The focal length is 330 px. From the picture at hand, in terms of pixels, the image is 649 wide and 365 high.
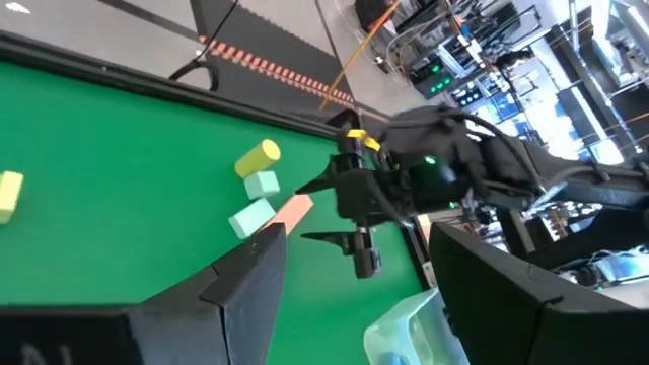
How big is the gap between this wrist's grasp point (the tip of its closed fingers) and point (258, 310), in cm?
4.3

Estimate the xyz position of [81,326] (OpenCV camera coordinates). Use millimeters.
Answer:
(-27, 15, 35)

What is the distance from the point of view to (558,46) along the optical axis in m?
3.940

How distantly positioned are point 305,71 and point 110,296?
2.504 metres

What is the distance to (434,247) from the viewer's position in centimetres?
10.2

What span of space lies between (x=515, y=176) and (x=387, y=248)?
1.175ft

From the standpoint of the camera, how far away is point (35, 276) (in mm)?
241

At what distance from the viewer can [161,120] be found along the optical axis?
378 millimetres

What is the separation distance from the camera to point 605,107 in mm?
3849

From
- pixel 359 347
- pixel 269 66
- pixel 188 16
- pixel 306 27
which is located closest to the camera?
pixel 359 347

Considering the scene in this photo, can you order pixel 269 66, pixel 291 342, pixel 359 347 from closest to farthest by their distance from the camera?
pixel 291 342, pixel 359 347, pixel 269 66

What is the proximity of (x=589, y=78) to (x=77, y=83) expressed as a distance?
5042mm

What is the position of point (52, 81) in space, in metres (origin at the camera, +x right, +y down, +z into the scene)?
(-0.259, -0.098, 0.305)

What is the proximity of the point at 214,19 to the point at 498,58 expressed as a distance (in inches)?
143.66

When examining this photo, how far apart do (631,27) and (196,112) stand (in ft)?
16.592

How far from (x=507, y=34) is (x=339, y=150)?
4687 mm

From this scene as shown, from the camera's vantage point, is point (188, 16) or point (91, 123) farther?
point (188, 16)

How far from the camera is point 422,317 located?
0.601 metres

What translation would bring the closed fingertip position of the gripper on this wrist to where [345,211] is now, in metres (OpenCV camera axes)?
(0.009, 0.007, 0.231)

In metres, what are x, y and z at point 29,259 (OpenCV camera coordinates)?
(-0.222, 0.055, 0.243)

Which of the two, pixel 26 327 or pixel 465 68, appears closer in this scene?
pixel 26 327

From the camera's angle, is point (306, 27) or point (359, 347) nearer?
point (359, 347)

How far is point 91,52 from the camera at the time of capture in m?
1.300

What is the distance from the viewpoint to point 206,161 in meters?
0.403

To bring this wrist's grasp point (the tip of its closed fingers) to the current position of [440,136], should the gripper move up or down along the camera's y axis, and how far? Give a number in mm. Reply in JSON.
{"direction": "up", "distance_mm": 64}

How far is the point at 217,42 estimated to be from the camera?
1.921 metres

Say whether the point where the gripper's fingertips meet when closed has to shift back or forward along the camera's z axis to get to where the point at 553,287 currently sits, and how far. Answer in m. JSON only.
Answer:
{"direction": "back", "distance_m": 0.046}
